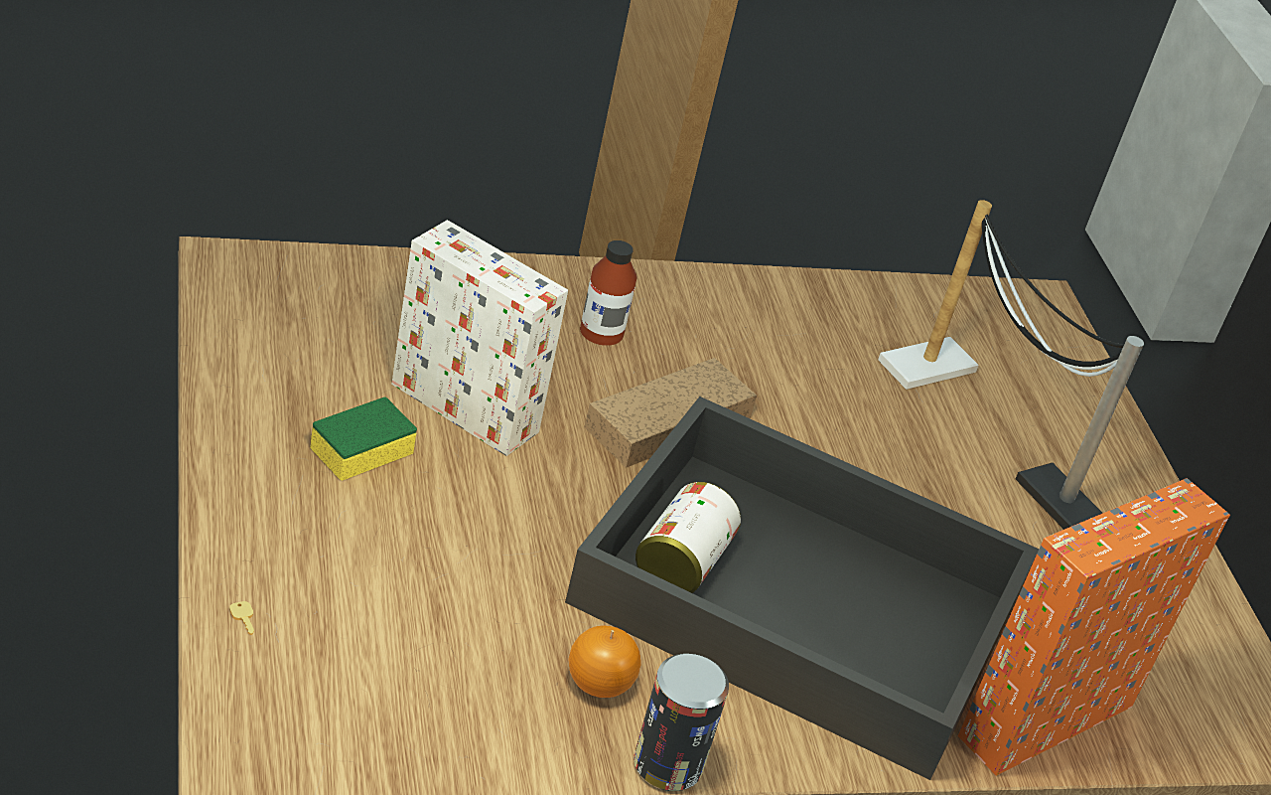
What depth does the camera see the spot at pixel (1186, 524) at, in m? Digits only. 1.82
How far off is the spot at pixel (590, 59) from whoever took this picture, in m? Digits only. 4.65
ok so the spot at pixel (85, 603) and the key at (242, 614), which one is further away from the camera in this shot spot at pixel (85, 603)
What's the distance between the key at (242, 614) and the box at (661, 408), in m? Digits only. 0.55
